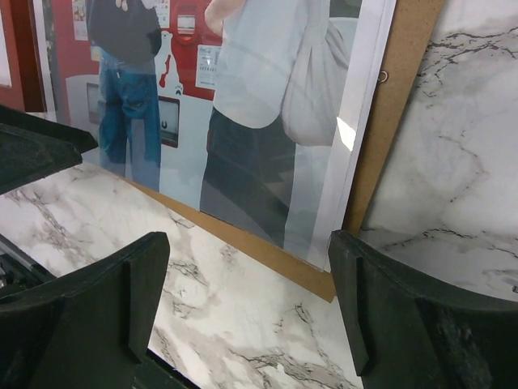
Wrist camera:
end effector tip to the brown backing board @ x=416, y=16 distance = 4.5 inches
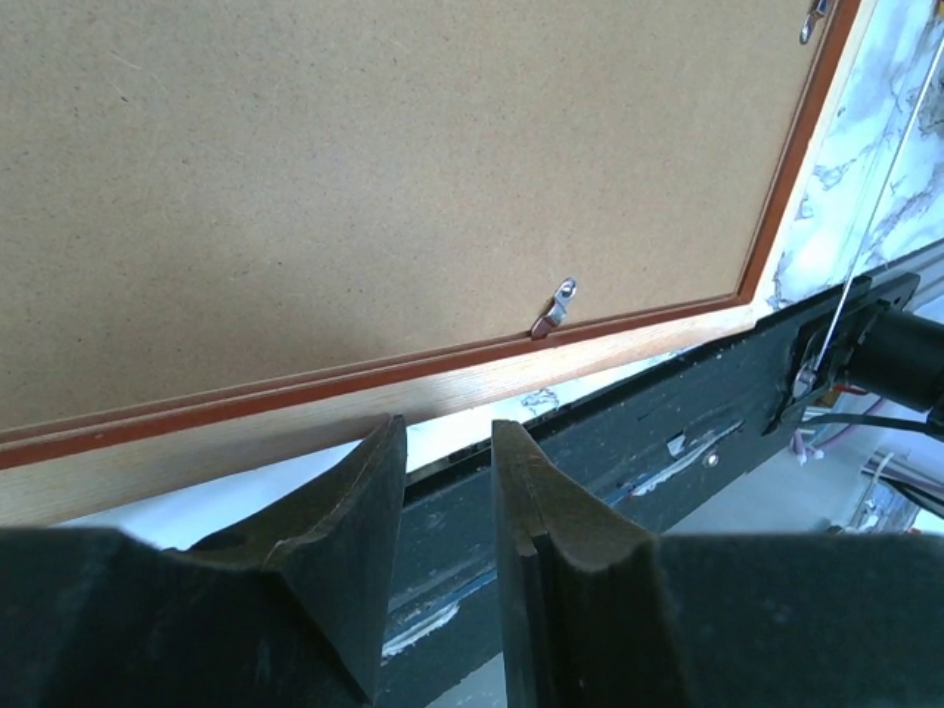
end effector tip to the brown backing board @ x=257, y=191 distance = 2.9 inches
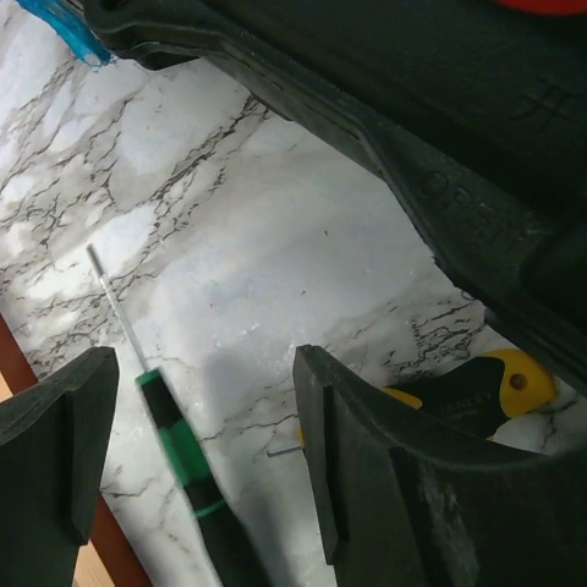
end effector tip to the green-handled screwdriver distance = 3.1 inches
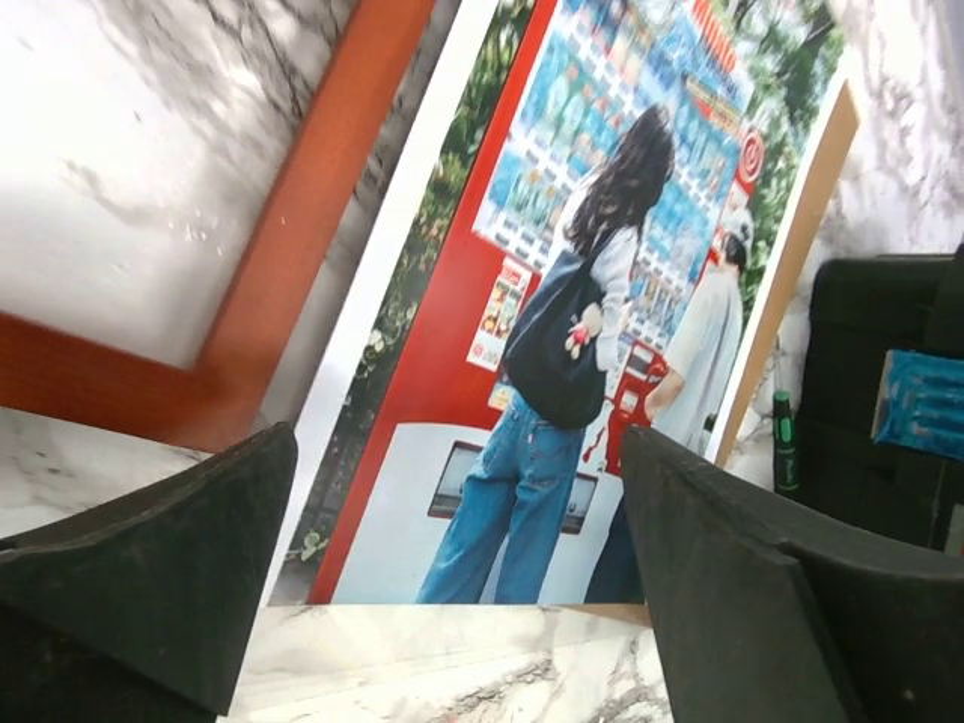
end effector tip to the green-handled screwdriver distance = 15.6 inches
